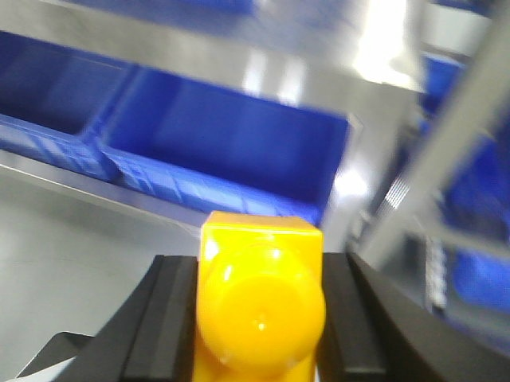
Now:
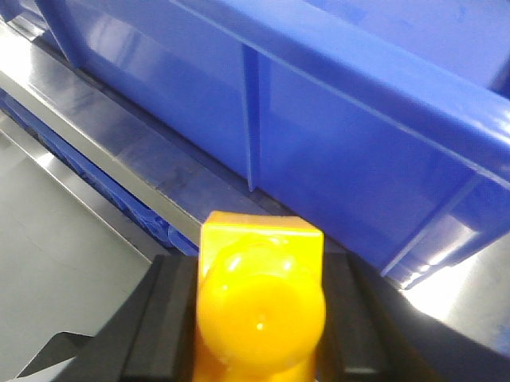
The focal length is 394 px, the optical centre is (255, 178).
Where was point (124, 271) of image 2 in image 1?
[69, 246]
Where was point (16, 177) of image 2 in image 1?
out of view
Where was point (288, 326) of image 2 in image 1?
moved
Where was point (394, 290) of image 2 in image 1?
on the gripper
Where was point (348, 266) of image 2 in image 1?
on the gripper
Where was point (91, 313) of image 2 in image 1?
[48, 291]
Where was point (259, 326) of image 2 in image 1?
moved
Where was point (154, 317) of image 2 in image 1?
on the gripper
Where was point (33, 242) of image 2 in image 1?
out of view
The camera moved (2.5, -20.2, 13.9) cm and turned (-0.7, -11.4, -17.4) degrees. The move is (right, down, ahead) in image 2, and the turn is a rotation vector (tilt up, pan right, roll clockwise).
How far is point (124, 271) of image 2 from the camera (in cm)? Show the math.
Match in image 1: (69, 246)
Lens distortion: small
Corrected for the turn = (69, 246) rotated by (0.7, 11.4, 17.4) degrees = (147, 193)
Disparity in y = 193 − 271 = -78 px
Pixels from centre = 193 − 178 = 15 px
Depth = (focal length × move down − pixels from centre × move ahead) / disparity = (394 × (-20.2) − 15 × 13.9) / (-78) = (-7958.8 − 208.5) / (-78) = -8167.3 / (-78) = 104.7 cm
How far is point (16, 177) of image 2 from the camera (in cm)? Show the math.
Match in image 1: out of view, so can't triangulate
Estimated depth ≈ 128.9 cm
